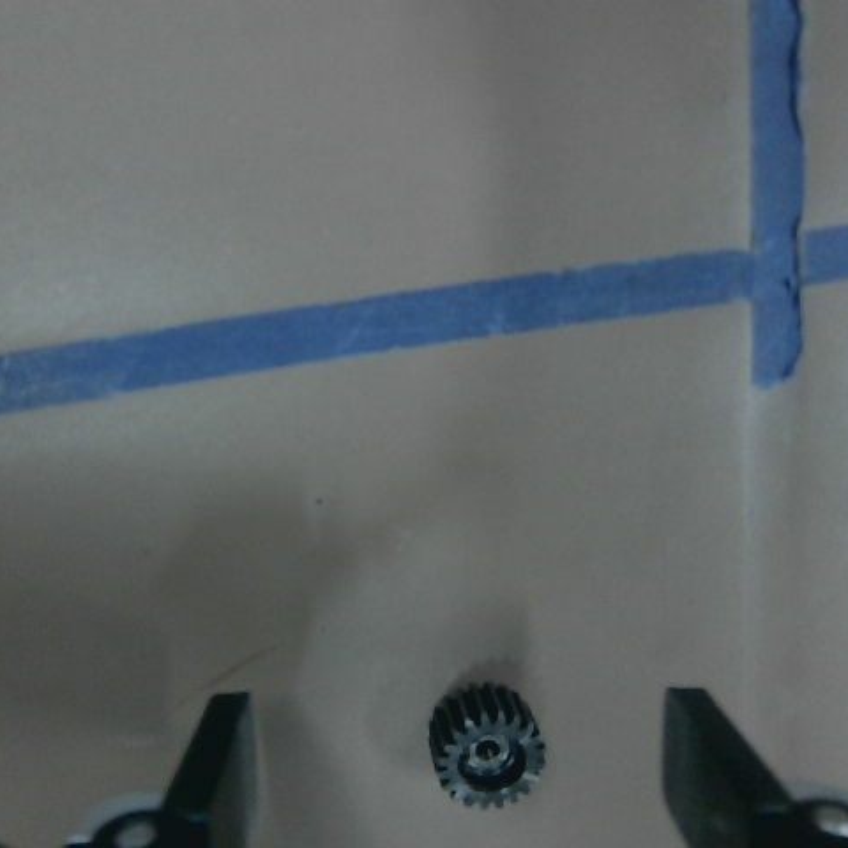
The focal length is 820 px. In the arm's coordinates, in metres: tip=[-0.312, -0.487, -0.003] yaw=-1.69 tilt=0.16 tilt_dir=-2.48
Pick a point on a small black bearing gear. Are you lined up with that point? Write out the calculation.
Small black bearing gear: at (488, 748)
Going straight down, the gripper lands at: (455, 721)
Gap right in the image ≈ 0.007 m
Gap up in the image ≈ -0.006 m
Image right, in the arm's axes = (cos(yaw), sin(yaw)) = (cos(-1.69), sin(-1.69)) = (-0.119, -0.993)
Image up, in the arm's axes = (-sin(yaw), cos(yaw)) = (0.993, -0.119)
Move = gap right × image right + gap up × image up = 0.007 × (-0.119, -0.993) + (-0.006) × (0.993, -0.119) = (-0.007, -0.006) m
Goal = tip + move = (-0.312, -0.487) + (-0.007, -0.006) = (-0.319, -0.493) m
Distance to move = √((-0.007)² + (-0.006)²) = 0.009 m
Lined up (within 0.02 m)? 0.009 < 0.02, so yes
